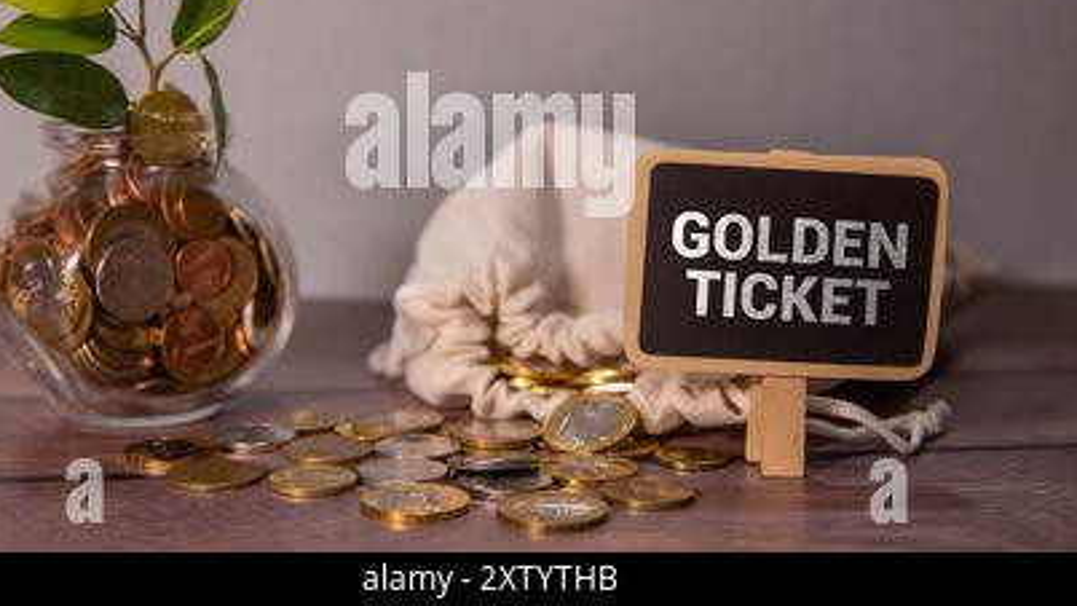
A gripper closing on the wooden sign stand at 751,336 needs an opening of about 73 mm.
The longest side of the pile of gold coins at 443,465 is approximately 141 mm.
The camera is separated from the glass jar filled with coins at 143,272 by 570 mm.
The estimate for the length of the gold coin at 413,502 is 23 mm.
The gold coin at 413,502 is at a depth of 518 mm.
